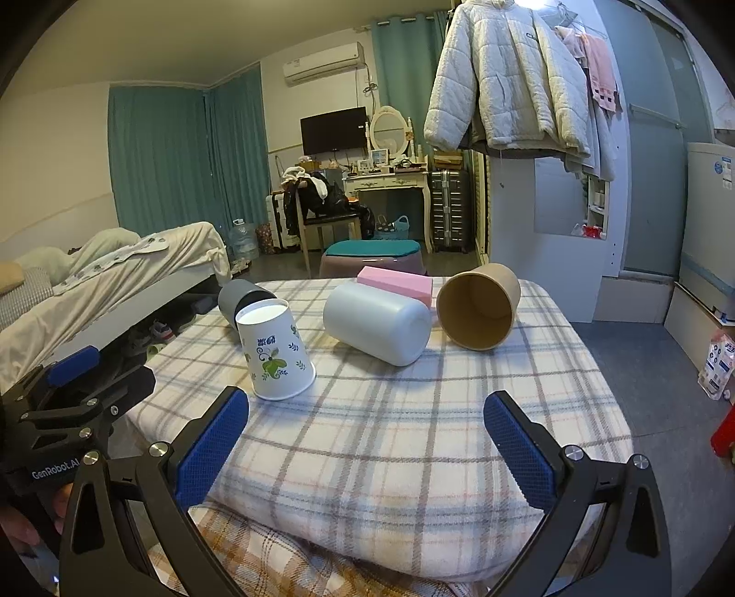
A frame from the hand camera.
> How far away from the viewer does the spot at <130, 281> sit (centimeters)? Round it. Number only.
108
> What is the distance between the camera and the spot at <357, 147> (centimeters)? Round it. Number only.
252
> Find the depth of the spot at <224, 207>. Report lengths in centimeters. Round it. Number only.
342
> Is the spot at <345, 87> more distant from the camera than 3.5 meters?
no
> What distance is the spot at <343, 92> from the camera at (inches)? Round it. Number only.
91
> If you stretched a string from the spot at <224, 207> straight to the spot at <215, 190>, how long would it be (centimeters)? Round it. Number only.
28
